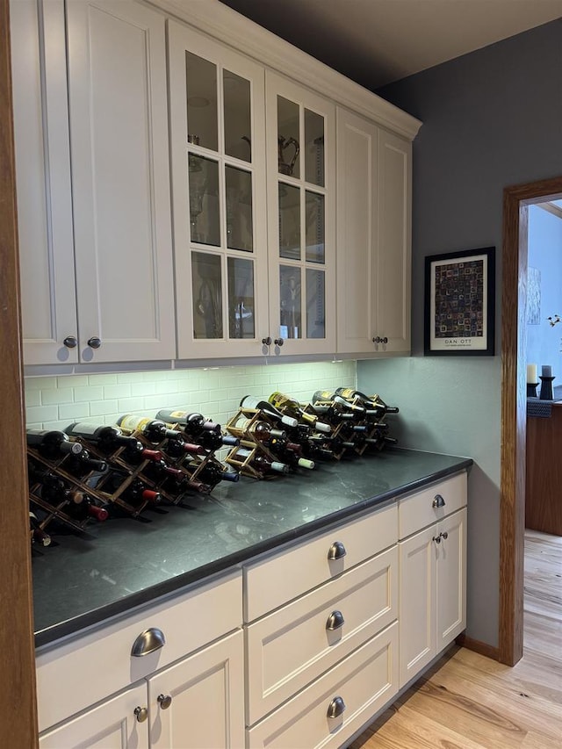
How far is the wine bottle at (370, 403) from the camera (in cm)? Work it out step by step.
Edges: (334, 393), (399, 410)
True size ≈ 32.6 cm
Apparent size = √((399 − 334)² + (410 − 393)²) = 67 px
Focal length ≈ 510 px
Depth = focal length × true size / apparent size = 510 × 32.6 / 67 = 248.1 cm
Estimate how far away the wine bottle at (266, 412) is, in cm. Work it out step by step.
Edges: (241, 399), (298, 423)
True size ≈ 24.4 cm
Apparent size = √((298 − 241)² + (423 − 399)²) = 62 px
Depth = focal length × true size / apparent size = 510 × 24.4 / 62 = 200.7 cm
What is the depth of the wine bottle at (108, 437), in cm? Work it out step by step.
Edges: (70, 424), (141, 452)
True size ≈ 22.6 cm
Apparent size = √((141 − 70)² + (452 − 424)²) = 76 px
Depth = focal length × true size / apparent size = 510 × 22.6 / 76 = 151.7 cm
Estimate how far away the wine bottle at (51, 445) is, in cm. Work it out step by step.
Edges: (26, 445), (82, 446)
True size ≈ 15.1 cm
Apparent size = √((82 − 26)² + (446 − 445)²) = 56 px
Depth = focal length × true size / apparent size = 510 × 15.1 / 56 = 137.5 cm
